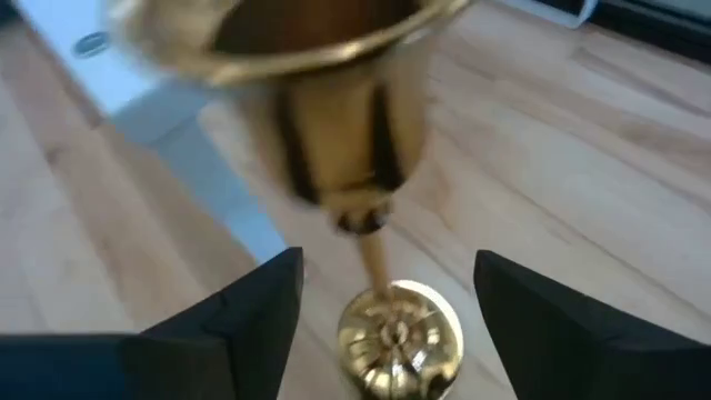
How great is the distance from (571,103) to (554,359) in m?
0.244

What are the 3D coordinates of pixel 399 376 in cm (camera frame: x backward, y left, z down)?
(-18.0, -2.1, 8.7)

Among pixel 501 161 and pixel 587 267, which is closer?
pixel 587 267

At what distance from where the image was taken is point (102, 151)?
0.305 metres

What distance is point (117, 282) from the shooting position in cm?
23.9

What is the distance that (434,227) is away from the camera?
0.226m

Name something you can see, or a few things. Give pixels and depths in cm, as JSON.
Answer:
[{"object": "gold holder", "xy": [382, 317], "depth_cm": 19.5}]

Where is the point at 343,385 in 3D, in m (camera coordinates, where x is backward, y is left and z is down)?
(-0.188, 0.007, 0.095)

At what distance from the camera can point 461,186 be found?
0.238m

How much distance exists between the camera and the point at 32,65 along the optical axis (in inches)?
15.47

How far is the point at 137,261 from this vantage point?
244 mm

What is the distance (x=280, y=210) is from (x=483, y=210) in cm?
13.4

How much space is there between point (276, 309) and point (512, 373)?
0.056 meters

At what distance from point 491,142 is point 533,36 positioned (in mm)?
122

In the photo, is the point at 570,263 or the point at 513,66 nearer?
the point at 570,263

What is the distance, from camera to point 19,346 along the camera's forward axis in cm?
3.4

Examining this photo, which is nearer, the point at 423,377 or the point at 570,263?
the point at 423,377

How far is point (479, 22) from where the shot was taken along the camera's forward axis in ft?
1.048
